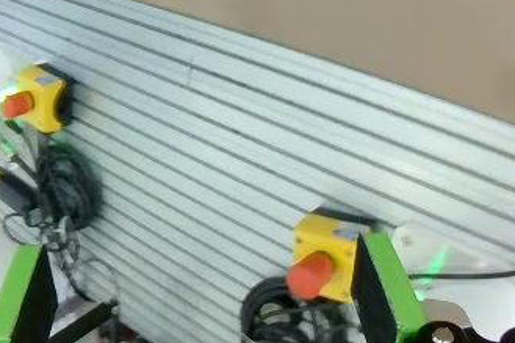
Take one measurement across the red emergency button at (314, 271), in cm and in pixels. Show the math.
Actual size ≈ 5.2 cm
Endpoints: (293, 293), (329, 256)
Size in the image = √((329 − 293)² + (293 − 256)²) = 52 px
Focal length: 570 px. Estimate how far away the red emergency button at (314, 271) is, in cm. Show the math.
Depth = focal length × actual size ÷ size in the image = 570 × 5.2 ÷ 52 = 57.0 cm
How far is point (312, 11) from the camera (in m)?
0.41
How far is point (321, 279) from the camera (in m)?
0.53
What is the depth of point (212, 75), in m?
0.67
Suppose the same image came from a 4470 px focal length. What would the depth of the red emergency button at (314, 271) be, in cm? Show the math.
Depth = focal length × actual size ÷ size in the image = 4470 × 5.2 ÷ 52 = 447.0 cm
